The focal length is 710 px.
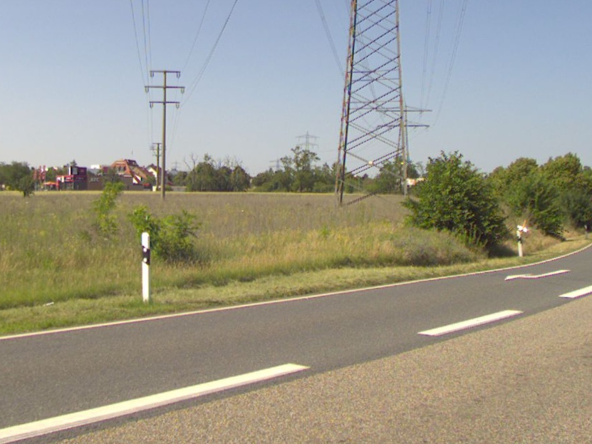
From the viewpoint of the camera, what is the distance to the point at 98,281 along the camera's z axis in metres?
12.7

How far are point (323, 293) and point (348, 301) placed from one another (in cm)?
112

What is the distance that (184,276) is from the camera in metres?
13.9

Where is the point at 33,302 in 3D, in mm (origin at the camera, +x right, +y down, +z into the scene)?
(-4240, 1269, 10998)

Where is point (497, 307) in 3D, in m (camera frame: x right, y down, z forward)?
(3.11, 1.30, 11.93)

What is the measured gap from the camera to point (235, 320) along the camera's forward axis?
9.70m

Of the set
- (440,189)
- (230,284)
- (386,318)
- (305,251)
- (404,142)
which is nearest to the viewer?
(386,318)

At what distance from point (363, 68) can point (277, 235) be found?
4504cm

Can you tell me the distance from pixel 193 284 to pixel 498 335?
6.42 meters

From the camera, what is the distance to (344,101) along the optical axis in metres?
65.6

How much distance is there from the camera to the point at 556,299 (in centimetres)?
1308

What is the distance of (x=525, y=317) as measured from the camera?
10881 mm

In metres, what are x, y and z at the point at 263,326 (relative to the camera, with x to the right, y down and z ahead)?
(-0.44, 1.30, 9.32)

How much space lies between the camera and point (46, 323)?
349 inches

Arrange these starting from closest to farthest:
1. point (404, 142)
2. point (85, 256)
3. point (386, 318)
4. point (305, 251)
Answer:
point (386, 318) → point (85, 256) → point (305, 251) → point (404, 142)

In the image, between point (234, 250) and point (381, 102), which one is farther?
point (381, 102)

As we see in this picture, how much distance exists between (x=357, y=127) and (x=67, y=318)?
63.1m

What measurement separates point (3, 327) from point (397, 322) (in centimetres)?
524

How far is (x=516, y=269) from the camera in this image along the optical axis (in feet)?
68.7

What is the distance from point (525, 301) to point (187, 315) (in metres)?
6.23

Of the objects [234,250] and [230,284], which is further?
[234,250]

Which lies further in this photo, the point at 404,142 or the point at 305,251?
the point at 404,142

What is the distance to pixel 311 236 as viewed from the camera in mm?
23778
